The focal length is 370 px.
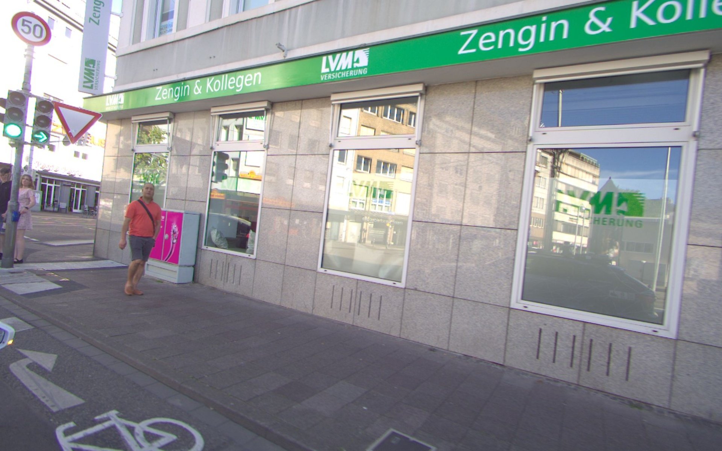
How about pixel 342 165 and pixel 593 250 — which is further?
pixel 342 165

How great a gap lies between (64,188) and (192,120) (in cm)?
3460

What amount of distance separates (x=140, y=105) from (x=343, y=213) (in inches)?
200

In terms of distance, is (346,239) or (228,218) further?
(228,218)

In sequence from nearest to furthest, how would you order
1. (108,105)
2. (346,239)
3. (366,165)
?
(346,239), (108,105), (366,165)

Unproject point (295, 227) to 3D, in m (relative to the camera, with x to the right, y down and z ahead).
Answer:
(-1.07, -0.13, 5.91)

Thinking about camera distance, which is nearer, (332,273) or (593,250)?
(593,250)

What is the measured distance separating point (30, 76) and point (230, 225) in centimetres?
444

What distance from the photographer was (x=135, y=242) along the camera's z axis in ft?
18.9

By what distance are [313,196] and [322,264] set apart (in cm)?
104

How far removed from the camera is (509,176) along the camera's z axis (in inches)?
170

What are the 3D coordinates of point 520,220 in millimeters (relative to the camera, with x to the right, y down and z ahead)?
(1796, -162, 4233)

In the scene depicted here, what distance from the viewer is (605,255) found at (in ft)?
12.5

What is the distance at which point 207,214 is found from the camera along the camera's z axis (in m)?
7.05

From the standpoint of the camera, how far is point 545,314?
404 centimetres

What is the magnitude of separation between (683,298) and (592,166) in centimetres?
474

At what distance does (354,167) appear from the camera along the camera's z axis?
6214 mm

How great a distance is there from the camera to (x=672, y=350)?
138 inches

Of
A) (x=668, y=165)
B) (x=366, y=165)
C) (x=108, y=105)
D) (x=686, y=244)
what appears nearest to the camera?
(x=686, y=244)

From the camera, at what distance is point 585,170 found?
25.0 feet

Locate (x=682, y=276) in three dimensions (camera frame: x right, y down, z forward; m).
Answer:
(3.01, 0.37, 3.50)

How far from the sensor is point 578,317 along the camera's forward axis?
12.8 feet

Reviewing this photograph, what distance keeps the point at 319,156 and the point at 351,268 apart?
68.1 inches
